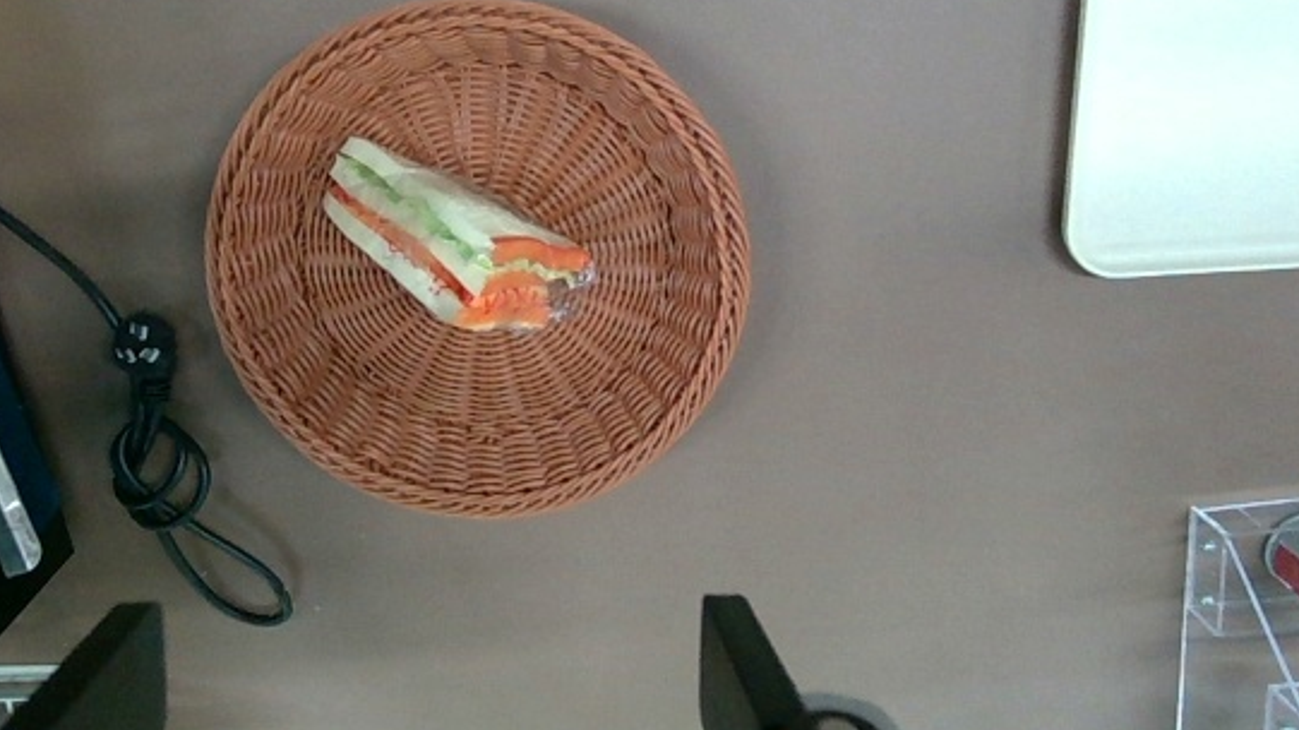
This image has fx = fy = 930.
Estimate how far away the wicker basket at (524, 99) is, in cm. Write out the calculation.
True size: about 29.2 cm
Opposite edges: (207, 256), (747, 256)
Size in the image = 747 - 207 = 540 px
Distance = focal length * true size / size in the image = 930 * 29.2 / 540 = 50.3 cm
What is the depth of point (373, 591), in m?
0.619
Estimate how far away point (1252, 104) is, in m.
0.530
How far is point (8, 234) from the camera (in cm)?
55.8
